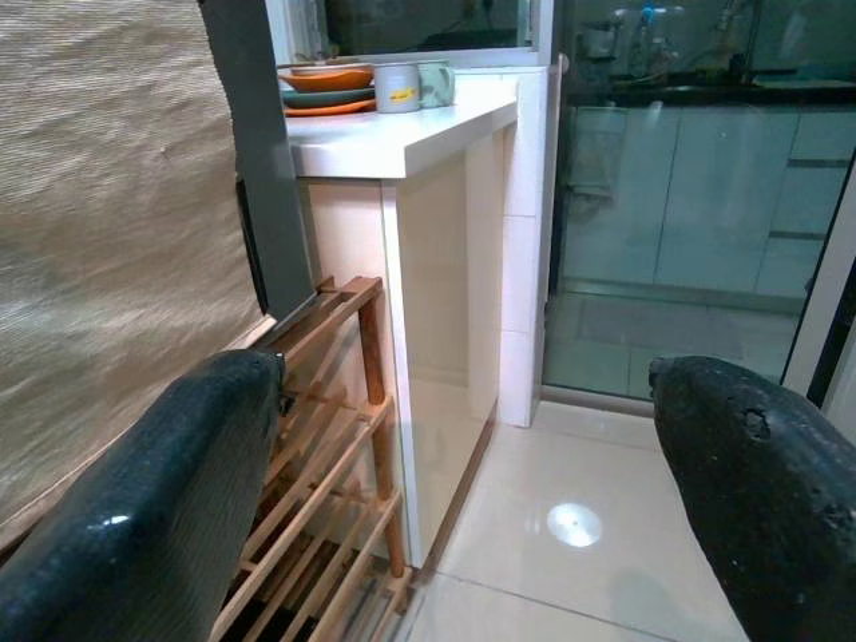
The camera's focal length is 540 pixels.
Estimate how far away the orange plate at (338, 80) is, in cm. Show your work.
Physical span ≈ 14.0 cm
Opposite edges: (291, 84), (372, 78)
Span in the image = sqrt((372 - 291)^2 + (84 - 78)^2) = 81 px
Depth = focal length * physical span / span in the image = 540 * 14.0 / 81 = 93.3 cm
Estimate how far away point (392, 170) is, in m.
0.602
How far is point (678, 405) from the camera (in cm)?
8.9
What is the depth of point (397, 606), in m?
0.931
